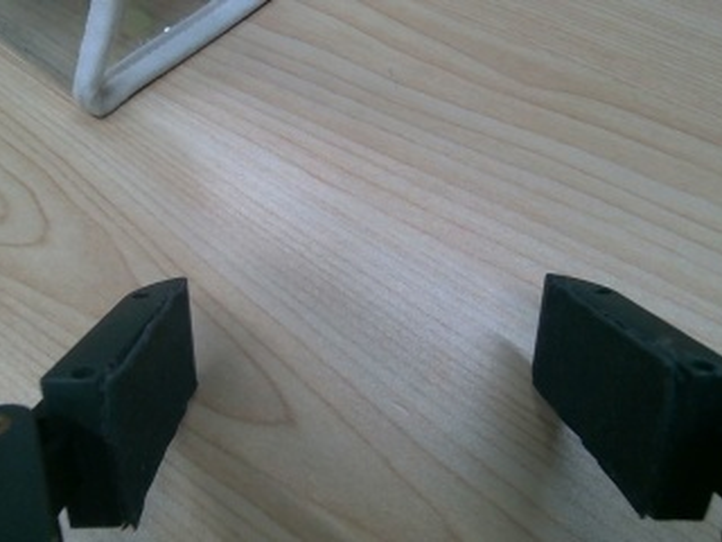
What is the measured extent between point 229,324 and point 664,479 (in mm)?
82

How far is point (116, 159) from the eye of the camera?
0.130 m

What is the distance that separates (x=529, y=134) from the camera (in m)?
0.144

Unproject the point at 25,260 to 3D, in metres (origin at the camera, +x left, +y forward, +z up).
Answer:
(0.081, 0.113, 0.002)

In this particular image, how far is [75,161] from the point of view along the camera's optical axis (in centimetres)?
12.9

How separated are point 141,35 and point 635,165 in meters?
0.157

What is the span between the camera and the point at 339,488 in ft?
0.309

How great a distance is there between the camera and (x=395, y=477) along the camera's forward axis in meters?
0.096

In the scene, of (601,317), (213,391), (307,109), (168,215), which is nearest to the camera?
(601,317)

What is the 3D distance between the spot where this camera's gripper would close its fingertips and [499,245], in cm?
3.8

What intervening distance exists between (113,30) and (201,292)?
76 millimetres

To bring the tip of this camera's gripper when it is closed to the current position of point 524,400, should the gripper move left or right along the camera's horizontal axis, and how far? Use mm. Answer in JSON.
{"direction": "right", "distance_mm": 34}

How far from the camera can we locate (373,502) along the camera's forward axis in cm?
9.4

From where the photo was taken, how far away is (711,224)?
0.132 meters

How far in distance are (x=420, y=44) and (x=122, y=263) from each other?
0.379 ft

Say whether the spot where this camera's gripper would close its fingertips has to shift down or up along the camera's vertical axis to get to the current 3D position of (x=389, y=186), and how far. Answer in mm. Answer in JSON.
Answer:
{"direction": "up", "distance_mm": 29}

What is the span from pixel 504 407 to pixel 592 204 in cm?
6.2

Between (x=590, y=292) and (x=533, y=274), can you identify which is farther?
(x=533, y=274)

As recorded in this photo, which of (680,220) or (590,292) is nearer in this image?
(590,292)

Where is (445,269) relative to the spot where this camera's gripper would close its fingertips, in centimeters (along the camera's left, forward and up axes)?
(-2.0, 0.7, 0.7)

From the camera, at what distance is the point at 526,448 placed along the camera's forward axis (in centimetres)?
10.1

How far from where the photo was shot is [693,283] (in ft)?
0.404

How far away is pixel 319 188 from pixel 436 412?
0.207 ft

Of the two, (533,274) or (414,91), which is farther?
(414,91)

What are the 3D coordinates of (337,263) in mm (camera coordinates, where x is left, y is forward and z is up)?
(6, 118, 2)

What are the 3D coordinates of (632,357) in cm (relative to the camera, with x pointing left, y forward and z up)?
(-3.7, 6.9, -1.2)

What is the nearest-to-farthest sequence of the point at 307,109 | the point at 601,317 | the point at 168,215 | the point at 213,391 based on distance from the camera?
1. the point at 601,317
2. the point at 213,391
3. the point at 168,215
4. the point at 307,109
